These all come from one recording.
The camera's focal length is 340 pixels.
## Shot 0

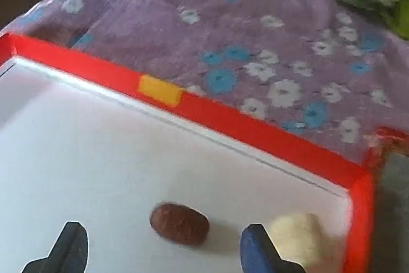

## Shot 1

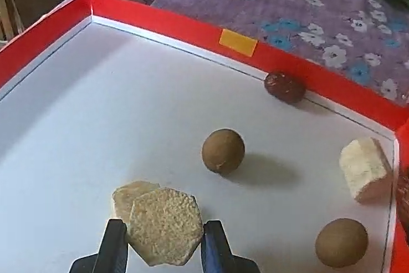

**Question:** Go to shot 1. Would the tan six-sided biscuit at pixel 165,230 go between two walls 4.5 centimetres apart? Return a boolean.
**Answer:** True

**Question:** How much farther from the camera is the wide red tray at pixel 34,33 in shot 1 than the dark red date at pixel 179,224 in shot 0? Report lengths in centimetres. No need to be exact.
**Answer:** 6 centimetres

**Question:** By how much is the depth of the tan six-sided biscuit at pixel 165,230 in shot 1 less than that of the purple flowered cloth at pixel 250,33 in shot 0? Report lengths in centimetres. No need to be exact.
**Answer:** 17 centimetres

